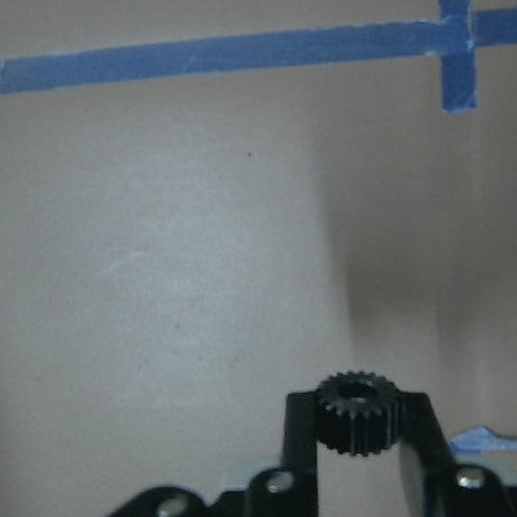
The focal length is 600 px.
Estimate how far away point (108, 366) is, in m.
0.200
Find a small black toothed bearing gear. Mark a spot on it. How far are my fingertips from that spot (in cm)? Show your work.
Where the fingertips would meet: at (356, 430), depth: about 16.0 cm
Small black toothed bearing gear: at (356, 402), depth: about 14.9 cm
Ahead = object depth - fingertip depth = 14.9 - 16.0 = -1.1 cm
Right of the fingertips: about -0.1 cm
Down from the fingertips: about -1.1 cm
Straight-line distance = sqrt(ahead^2 + right^2 + down^2) = sqrt((-1.1)^2 + (-0.1)^2 + (-1.1)^2) = 1.6 cm
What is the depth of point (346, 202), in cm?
18.3
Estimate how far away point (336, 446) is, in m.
0.148
